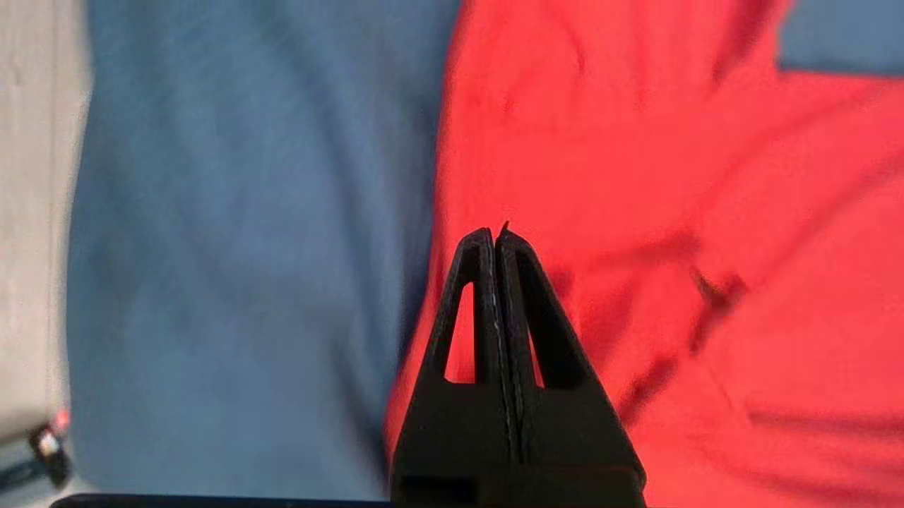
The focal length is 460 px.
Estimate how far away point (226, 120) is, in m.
0.203
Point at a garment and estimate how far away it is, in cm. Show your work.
Location: (249, 237)
Opposite edges: (71, 230), (426, 257)
Apparent size = sqrt((426 - 71)^2 + (257 - 230)^2) = 356 px
Physical size: about 16.1 cm
Depth = focal length * physical size / apparent size = 460 * 16.1 / 356 = 20.8 cm
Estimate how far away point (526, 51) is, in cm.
22.6
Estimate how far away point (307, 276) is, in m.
0.219
